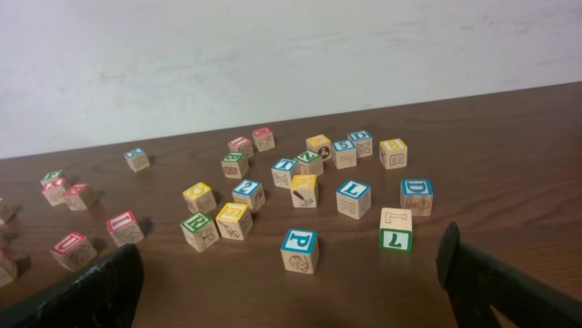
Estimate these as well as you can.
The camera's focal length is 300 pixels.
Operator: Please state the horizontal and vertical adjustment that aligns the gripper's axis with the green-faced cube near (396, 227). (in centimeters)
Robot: 10.3 right, 10.4 down
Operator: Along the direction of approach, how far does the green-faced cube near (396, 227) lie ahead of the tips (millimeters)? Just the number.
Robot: 162
